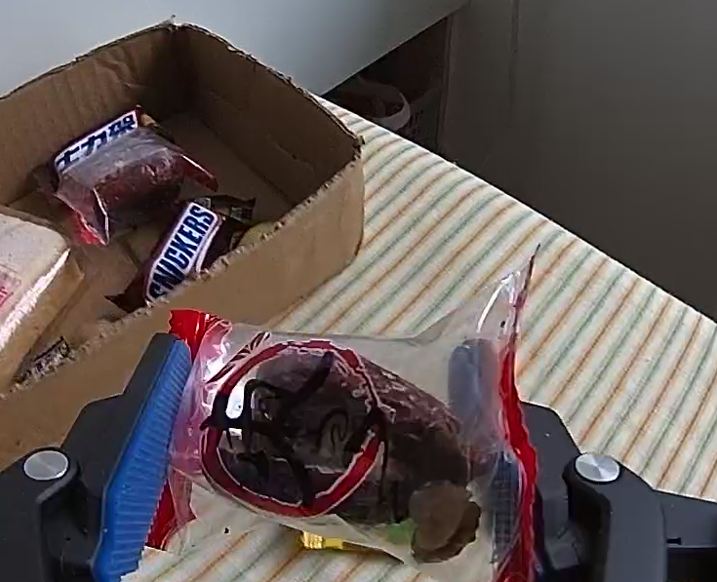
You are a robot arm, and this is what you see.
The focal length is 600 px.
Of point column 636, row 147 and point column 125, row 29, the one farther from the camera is point column 636, row 147.
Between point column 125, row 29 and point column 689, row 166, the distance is 57 cm.
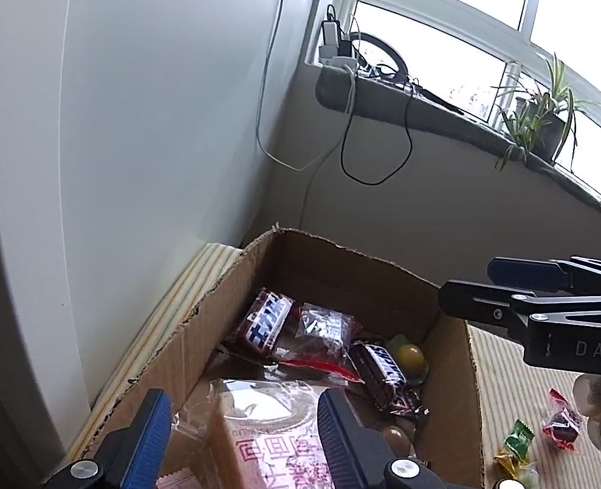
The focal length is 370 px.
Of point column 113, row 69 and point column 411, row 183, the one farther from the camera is point column 411, row 183.
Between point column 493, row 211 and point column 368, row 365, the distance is 58 cm.
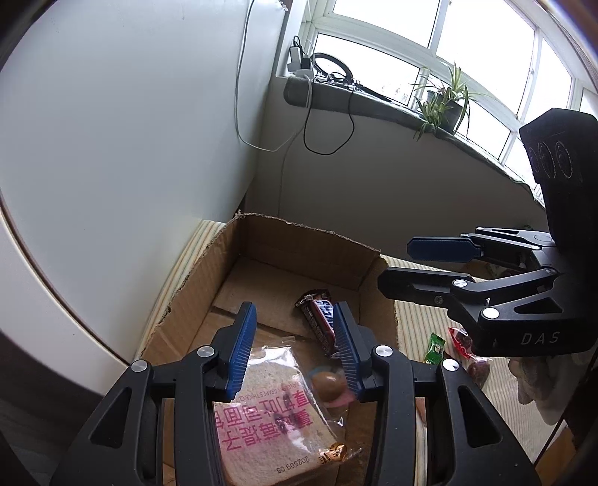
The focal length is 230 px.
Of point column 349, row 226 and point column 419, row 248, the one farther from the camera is point column 349, row 226.
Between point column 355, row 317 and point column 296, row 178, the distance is 50 cm.
